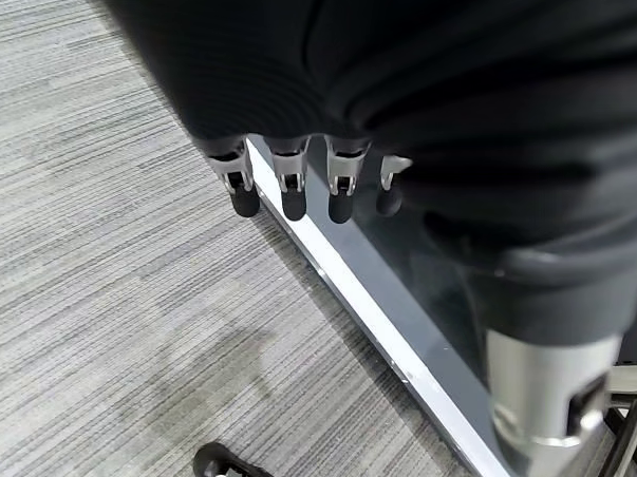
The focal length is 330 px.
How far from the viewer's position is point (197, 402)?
54.5 centimetres

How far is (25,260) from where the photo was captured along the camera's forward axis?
56.3cm

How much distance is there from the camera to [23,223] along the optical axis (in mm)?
583

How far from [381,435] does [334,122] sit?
666 millimetres

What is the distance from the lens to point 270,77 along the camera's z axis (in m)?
0.069

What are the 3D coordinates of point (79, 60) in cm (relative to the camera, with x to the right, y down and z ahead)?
(-48.9, -36.4, 72.2)

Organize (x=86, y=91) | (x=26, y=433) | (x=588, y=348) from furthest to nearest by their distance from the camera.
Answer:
(x=86, y=91) > (x=26, y=433) > (x=588, y=348)

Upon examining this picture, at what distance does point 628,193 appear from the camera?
0.141 feet

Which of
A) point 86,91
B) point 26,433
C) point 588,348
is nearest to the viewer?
point 588,348

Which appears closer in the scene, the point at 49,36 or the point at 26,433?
the point at 26,433

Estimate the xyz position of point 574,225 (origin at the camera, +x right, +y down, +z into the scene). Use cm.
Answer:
(3.7, -0.2, 4.6)

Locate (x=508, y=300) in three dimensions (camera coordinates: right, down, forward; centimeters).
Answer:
(3.6, 1.2, 6.0)

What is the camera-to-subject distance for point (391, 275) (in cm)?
55.8

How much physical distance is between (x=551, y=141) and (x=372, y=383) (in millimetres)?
663

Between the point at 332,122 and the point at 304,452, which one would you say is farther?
the point at 304,452

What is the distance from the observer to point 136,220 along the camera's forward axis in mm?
632

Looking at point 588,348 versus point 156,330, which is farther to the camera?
point 156,330

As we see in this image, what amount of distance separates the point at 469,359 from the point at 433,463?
0.241m

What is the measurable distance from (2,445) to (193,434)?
258 mm

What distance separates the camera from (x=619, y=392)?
64.7 centimetres

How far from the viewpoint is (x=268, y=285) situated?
64.9 centimetres

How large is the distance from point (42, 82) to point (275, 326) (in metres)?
0.658

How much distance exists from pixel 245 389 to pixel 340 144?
0.550 metres
